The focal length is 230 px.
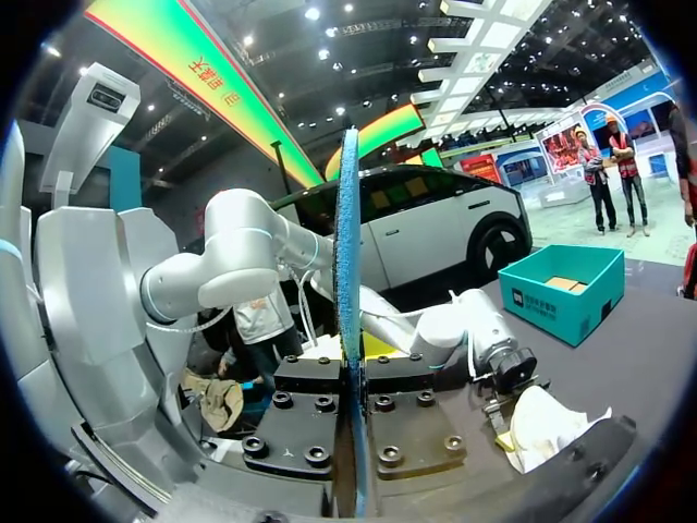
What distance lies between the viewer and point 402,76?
5.144 meters

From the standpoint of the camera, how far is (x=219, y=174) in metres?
5.738

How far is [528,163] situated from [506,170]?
94.6 cm

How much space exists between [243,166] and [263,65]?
296.0 centimetres

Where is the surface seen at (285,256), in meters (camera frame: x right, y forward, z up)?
(-0.140, 0.464, -0.012)

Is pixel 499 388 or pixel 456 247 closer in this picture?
pixel 499 388

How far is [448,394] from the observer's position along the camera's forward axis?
0.416m

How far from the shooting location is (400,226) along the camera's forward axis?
8.445 feet

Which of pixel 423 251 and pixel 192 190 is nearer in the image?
pixel 423 251

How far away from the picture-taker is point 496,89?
208.82 inches

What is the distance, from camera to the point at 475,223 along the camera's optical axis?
255.2 cm

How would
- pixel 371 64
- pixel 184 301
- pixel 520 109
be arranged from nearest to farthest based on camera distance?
pixel 184 301 < pixel 371 64 < pixel 520 109

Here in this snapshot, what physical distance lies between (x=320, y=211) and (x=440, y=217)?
141.2 cm

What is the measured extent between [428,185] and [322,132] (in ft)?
16.323

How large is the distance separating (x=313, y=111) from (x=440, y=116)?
399.1cm

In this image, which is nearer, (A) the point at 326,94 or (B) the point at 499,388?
(B) the point at 499,388

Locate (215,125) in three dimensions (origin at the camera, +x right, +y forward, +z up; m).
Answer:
(-3.658, 4.642, 3.303)

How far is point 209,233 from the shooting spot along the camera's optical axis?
1.060 ft

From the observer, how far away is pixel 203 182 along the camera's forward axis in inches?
222.55

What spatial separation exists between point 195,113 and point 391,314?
20.842 feet

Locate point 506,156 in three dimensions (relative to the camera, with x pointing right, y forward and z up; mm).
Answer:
(4652, 5462, 2871)

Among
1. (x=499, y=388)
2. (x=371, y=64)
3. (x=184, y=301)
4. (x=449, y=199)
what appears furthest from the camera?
(x=371, y=64)

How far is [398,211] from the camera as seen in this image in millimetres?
2574
